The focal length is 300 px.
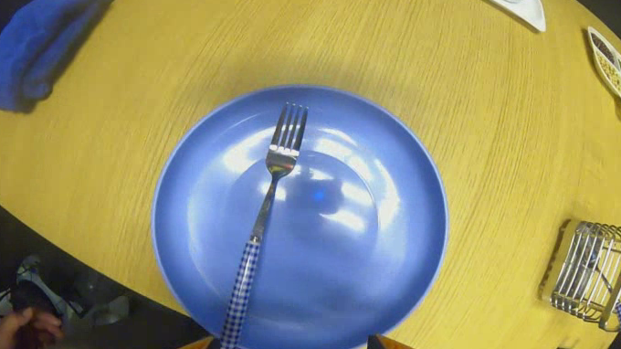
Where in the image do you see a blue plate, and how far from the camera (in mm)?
(348,252), 221 mm

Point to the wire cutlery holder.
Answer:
[593,269]

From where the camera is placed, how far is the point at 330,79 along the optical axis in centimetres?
24.0

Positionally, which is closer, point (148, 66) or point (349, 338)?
point (349, 338)

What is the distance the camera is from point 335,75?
240 millimetres

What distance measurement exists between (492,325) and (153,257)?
34.1 cm

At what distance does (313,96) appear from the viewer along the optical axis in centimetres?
21.1

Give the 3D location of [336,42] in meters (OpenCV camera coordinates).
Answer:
(0.023, -0.136, 0.243)

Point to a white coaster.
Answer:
[530, 11]

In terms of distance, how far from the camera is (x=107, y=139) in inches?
9.24

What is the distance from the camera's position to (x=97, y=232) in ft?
0.75

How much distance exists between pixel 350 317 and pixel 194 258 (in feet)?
0.44

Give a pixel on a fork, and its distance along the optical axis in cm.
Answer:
[262, 216], 21.2 cm

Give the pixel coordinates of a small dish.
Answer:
(615,72)

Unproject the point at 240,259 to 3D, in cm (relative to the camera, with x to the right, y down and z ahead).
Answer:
(-5.4, 7.4, 21.8)

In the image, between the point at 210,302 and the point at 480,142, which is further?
the point at 480,142

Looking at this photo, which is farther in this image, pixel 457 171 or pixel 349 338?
pixel 457 171

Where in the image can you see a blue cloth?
[39, 44]

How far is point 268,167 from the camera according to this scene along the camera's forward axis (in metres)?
0.22

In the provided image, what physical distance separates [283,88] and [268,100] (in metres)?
0.01

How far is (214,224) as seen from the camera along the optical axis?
0.715ft

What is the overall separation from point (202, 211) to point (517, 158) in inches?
11.30

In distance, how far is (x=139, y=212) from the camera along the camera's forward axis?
23.0 centimetres
